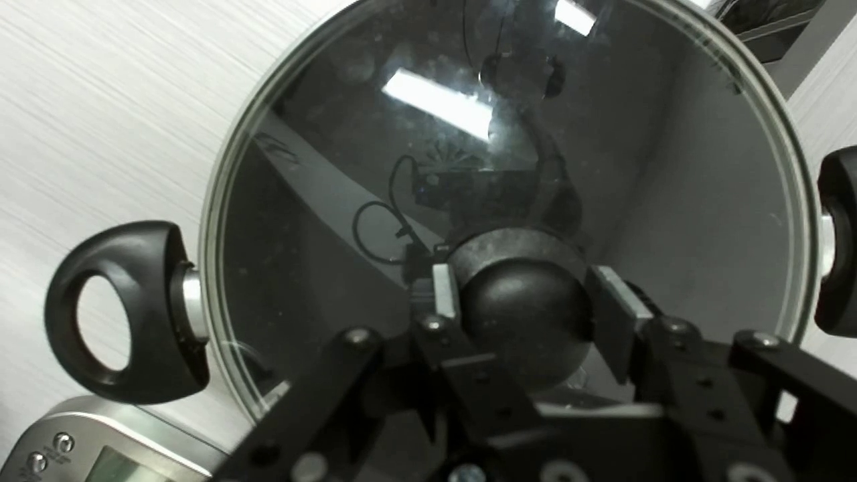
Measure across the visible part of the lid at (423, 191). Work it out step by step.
Physical size ~ 23.7 cm
Edges: (204, 225), (795, 135)
Size in pixels = sqrt((795 - 204)**2 + (225 - 135)**2) = 598 px
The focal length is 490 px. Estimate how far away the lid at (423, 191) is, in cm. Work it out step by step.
Distance = focal length * physical size / size in pixels = 490 * 23.7 / 598 = 19.4 cm
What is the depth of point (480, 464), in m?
0.085
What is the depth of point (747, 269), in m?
0.204
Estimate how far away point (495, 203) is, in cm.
20.3
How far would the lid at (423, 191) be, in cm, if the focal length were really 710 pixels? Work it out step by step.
Distance = focal length * physical size / size in pixels = 710 * 23.7 / 598 = 28.1 cm
